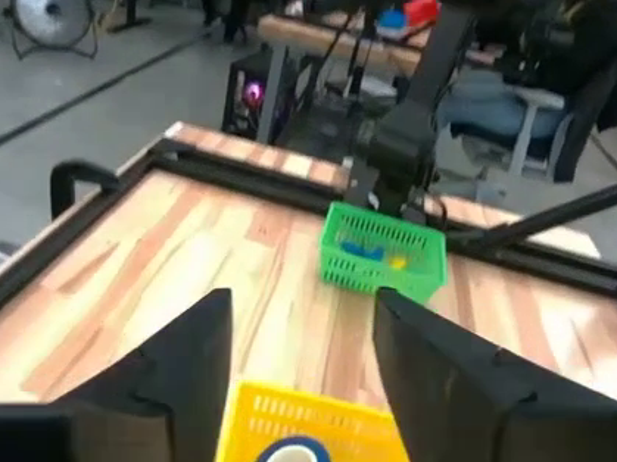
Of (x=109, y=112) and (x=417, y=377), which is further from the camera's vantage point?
(x=109, y=112)

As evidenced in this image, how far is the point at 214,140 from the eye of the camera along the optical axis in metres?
0.857

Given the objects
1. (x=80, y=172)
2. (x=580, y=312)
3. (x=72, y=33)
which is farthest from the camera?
(x=72, y=33)

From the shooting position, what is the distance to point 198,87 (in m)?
3.401

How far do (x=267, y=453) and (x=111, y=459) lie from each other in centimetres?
35.7

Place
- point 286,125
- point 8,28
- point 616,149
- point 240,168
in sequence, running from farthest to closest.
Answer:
point 616,149, point 8,28, point 286,125, point 240,168

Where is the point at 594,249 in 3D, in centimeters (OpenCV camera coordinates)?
(45.2, 2.9, 80.2)

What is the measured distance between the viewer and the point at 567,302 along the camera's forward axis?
68.1 cm

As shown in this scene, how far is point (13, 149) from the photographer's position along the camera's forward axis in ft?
7.245

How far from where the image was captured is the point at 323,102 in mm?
3099

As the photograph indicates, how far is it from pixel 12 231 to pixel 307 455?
1800 millimetres

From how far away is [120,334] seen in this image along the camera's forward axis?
455mm

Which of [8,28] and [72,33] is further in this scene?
[8,28]

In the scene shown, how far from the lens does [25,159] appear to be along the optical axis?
215.9 centimetres

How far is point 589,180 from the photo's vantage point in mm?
3492

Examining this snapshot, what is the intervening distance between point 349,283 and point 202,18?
502.6 cm

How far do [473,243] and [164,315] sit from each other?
17.67 inches

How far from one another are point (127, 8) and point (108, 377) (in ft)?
16.255

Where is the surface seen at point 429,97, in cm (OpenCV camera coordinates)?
(15.2, -17.0, 62.2)

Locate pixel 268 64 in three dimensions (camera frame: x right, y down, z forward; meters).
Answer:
(-0.213, -0.877, 2.480)

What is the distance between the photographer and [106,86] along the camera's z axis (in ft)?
10.157

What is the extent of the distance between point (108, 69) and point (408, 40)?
8.194ft

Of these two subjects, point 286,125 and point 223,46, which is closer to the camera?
point 286,125
